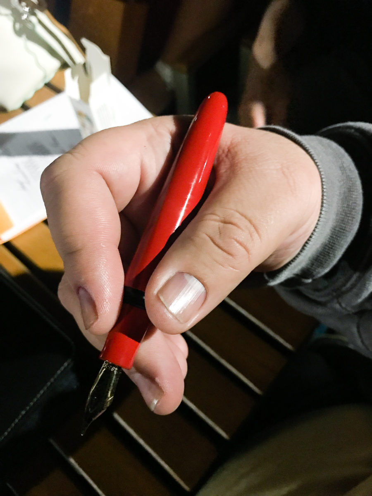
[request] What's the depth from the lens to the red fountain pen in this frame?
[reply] Depth: 154 mm.
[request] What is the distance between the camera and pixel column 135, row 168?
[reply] Close to 185 mm.
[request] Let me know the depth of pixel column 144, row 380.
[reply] Depth: 188 mm.
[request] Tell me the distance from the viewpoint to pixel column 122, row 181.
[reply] Roughly 184 mm.
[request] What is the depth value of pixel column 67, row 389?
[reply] I'd say 210 mm.
